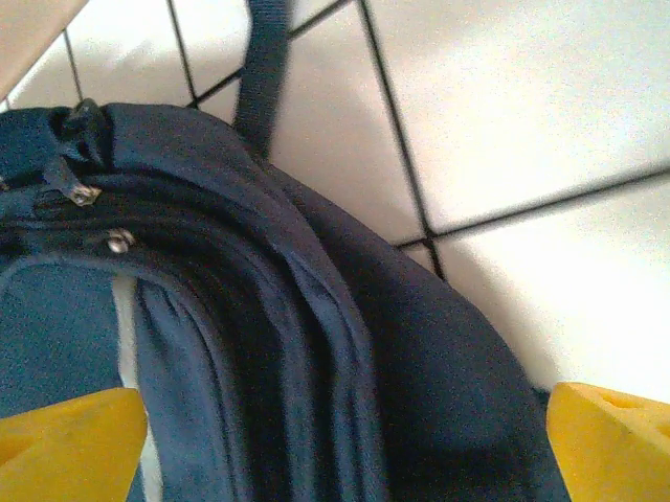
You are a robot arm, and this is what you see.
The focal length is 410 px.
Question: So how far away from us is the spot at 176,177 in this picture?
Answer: 16.6 centimetres

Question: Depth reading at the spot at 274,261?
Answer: 14.6 centimetres

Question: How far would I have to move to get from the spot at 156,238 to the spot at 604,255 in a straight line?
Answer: 15.5 centimetres

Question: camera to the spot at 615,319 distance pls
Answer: 12.5 centimetres

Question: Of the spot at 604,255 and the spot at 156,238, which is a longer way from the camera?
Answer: the spot at 156,238

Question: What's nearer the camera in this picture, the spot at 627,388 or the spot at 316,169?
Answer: the spot at 627,388

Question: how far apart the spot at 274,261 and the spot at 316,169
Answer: 5.1 centimetres

